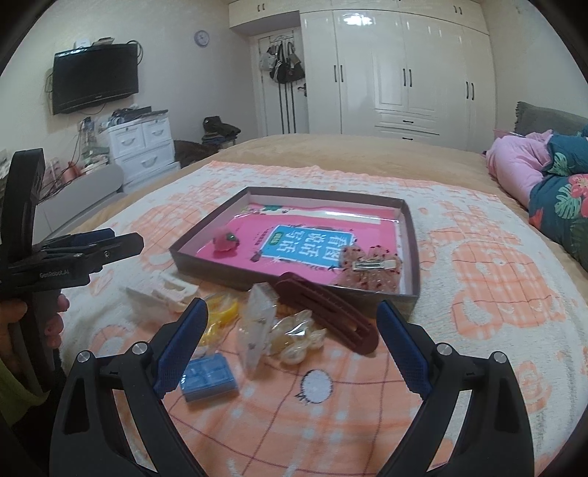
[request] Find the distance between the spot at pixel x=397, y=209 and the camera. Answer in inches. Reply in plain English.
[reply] The range from the camera to the spot at pixel x=397, y=209 is 14.1 inches.
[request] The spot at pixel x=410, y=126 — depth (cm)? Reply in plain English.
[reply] The spot at pixel x=410, y=126 has a depth from the camera of 209.1 centimetres.
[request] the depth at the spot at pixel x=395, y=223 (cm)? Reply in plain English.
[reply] Relative to the camera, the spot at pixel x=395, y=223 sits at a depth of 35.6 centimetres.
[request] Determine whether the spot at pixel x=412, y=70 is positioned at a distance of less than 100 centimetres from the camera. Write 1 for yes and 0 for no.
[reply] 0
